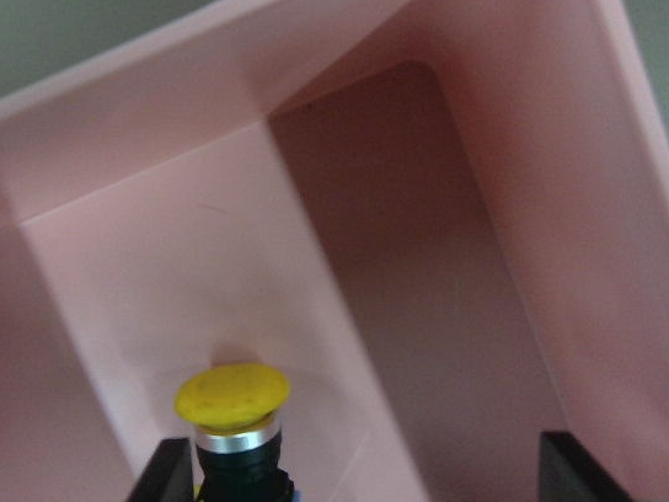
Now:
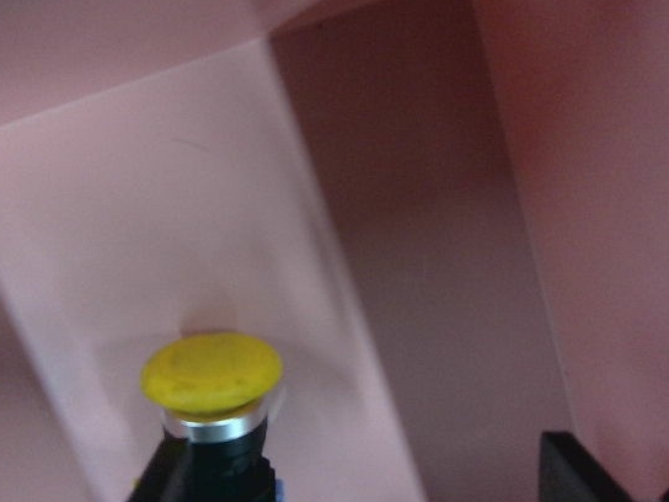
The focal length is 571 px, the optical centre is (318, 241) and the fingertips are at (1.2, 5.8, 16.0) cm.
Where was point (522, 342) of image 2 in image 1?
[512, 357]
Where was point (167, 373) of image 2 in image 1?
[194, 395]
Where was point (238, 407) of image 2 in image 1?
[251, 422]
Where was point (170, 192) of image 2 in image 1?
[197, 249]
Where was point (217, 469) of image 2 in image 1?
[237, 476]
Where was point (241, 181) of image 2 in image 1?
[254, 236]
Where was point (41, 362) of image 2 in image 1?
[102, 390]
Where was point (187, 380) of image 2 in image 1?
[208, 400]
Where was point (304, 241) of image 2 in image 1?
[309, 283]
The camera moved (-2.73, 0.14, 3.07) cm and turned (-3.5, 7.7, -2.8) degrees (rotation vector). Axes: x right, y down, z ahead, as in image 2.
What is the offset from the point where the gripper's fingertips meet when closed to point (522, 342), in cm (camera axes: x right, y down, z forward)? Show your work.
In image 1: (512, 357)
Lens distortion: small
Corrected for the turn = (512, 357) rotated by (3.5, -7.7, 2.8) degrees = (423, 325)
Parallax in x = 423 - 522 = -99 px
Pixels from centre = 423 - 318 = 105 px
Depth = (focal length · move right - pixels from centre · move ahead) / parallax = (571 · (-2.73) - 105 · 3.07) / (-99) = (-1558.83 - 322.35) / (-99) = -1881.18 / (-99) = 19.0 cm
Right of the camera = (x - centre x) · depth / focal length = (522 - 318) · 19.0 / 571 = 6.8 cm
Down from the camera = (y - centre y) · depth / focal length = (342 - 241) · 19.0 / 571 = 3.4 cm
From the fingertips = (right, down, depth) - fingertips = (6.8, 3.4, 19.0) - (1.2, 5.8, 16.0) = (5.6, -2.4, 3.0) cm
Between the fingers? no
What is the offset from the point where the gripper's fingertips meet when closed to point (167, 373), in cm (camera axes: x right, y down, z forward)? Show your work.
In image 1: (194, 395)
Lens distortion: small
Corrected for the turn = (194, 395) rotated by (3.5, -7.7, 2.8) degrees = (106, 355)
Parallax in x = 106 - 167 = -61 px
Pixels from centre = 106 - 318 = -212 px
Depth = (focal length · move right - pixels from centre · move ahead) / parallax = (571 · (-2.73) - (-212) · 3.07) / (-61) = (-1558.83 - (-650.84)) / (-61) = -907.99 / (-61) = 14.9 cm
Right of the camera = (x - centre x) · depth / focal length = (167 - 318) · 14.9 / 571 = -3.9 cm
Down from the camera = (y - centre y) · depth / focal length = (373 - 241) · 14.9 / 571 = 3.4 cm
From the fingertips = (right, down, depth) - fingertips = (-3.9, 3.4, 14.9) - (1.2, 5.8, 16.0) = (-5.1, -2.4, -1.1) cm
Between the fingers? no
